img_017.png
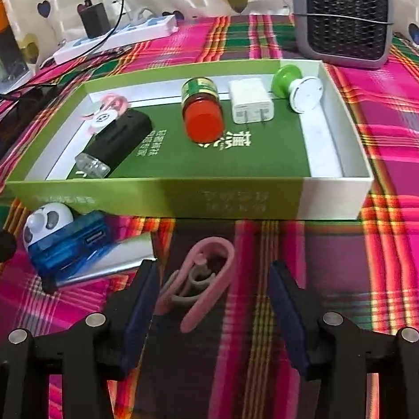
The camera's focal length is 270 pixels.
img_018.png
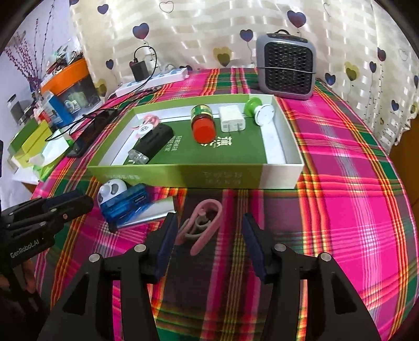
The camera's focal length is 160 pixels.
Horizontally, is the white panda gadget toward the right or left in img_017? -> Left
